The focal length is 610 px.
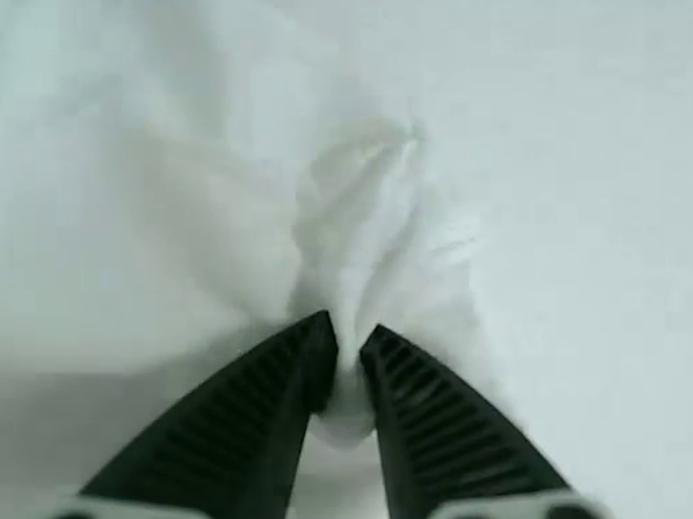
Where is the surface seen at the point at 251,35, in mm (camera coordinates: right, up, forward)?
(-23, 53, 146)

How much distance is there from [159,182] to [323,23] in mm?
55

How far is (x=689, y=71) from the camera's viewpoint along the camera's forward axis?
0.159 meters

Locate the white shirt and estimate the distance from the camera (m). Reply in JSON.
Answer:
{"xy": [103, 193], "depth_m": 0.139}

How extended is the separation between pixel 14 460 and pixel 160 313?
42 mm

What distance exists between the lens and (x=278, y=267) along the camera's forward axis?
0.143 metres

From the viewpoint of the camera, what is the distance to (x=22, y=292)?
136mm

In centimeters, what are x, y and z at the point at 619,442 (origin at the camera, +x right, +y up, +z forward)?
(6.8, -4.6, 15.2)

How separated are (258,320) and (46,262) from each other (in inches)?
1.85

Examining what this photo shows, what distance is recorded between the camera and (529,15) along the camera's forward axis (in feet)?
0.507

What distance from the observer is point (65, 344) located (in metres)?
0.136

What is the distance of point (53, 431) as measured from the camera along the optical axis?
0.443 ft

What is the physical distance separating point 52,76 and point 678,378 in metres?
0.167

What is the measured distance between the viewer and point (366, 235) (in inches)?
5.55

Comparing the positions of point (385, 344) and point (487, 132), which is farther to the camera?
point (487, 132)

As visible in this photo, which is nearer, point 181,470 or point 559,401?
point 181,470

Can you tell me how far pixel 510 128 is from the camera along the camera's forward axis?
15.2 cm

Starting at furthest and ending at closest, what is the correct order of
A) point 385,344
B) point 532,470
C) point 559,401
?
point 559,401
point 385,344
point 532,470
